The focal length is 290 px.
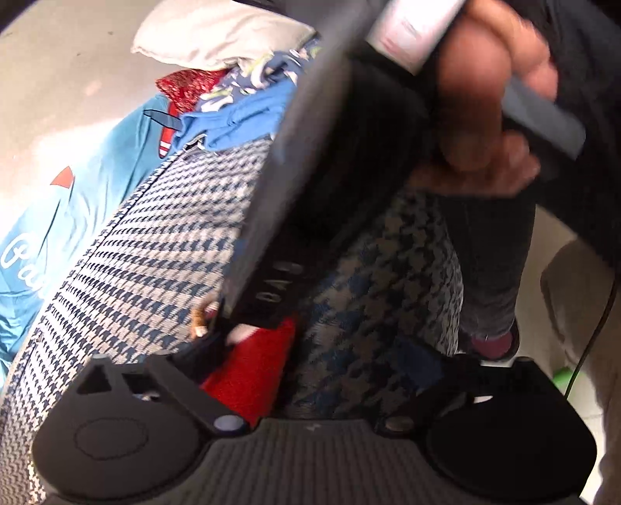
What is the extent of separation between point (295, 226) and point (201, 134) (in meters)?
0.470

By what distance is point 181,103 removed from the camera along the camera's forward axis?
22.62 inches

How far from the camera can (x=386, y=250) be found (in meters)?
0.186

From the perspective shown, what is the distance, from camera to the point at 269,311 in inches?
3.70

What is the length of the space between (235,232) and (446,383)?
0.216m

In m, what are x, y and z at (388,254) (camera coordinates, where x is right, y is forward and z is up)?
(0.049, 0.185, 0.008)

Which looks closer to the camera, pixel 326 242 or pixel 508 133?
pixel 326 242

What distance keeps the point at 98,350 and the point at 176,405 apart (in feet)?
0.824

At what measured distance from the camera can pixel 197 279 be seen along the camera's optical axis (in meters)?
0.233

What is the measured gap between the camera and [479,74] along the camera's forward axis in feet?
0.205

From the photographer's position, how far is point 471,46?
2.29 inches

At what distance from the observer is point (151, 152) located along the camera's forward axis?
0.548 metres

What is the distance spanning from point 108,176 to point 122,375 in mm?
592

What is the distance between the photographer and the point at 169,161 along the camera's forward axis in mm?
548

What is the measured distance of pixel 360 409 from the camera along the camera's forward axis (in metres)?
0.127

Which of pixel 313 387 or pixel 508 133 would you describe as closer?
pixel 508 133

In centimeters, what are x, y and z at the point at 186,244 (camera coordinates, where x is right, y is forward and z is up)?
(-13.4, 28.2, 2.4)

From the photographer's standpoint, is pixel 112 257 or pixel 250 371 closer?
pixel 250 371

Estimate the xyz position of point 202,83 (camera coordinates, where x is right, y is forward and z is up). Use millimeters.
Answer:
(-234, 483, 387)

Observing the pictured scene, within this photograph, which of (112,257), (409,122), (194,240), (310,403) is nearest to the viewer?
(409,122)

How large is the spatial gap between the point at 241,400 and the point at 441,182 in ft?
0.398

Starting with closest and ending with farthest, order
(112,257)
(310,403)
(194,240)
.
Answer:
1. (310,403)
2. (194,240)
3. (112,257)

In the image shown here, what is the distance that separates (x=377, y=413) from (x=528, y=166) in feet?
0.442
